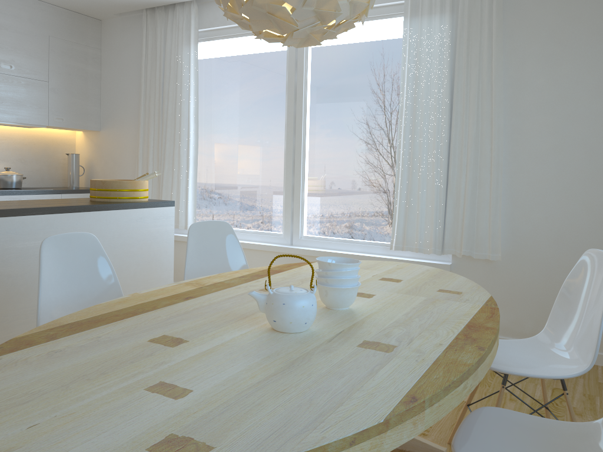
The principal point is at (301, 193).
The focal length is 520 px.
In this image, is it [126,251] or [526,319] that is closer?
[126,251]

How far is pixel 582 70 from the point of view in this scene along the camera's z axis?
3.31 metres

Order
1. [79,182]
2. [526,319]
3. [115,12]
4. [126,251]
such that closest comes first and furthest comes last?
1. [126,251]
2. [526,319]
3. [115,12]
4. [79,182]

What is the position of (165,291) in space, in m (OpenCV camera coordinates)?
(-0.49, 0.36, 1.89)

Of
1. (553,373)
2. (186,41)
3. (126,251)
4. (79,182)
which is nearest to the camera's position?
(553,373)

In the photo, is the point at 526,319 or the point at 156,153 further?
the point at 156,153

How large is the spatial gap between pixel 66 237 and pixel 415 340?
146 cm

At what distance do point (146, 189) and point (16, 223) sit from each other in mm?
993

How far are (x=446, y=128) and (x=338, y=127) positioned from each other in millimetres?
941

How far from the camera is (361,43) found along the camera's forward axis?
4.14m

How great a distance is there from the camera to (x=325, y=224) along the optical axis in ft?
14.2

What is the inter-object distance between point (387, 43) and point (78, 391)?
11.7ft

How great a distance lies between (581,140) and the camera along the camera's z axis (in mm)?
3323

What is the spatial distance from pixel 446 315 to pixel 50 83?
15.0ft

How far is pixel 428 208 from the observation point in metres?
3.69

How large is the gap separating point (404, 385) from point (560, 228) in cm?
273

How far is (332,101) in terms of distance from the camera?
4271 mm

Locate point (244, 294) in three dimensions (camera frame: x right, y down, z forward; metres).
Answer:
(-0.20, 0.36, 1.87)

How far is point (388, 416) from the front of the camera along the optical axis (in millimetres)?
955

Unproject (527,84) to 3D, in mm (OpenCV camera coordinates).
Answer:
(1503, -724, 3470)

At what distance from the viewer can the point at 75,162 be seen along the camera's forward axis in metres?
5.40

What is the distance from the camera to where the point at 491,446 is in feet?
4.54

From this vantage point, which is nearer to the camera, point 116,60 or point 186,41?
point 186,41
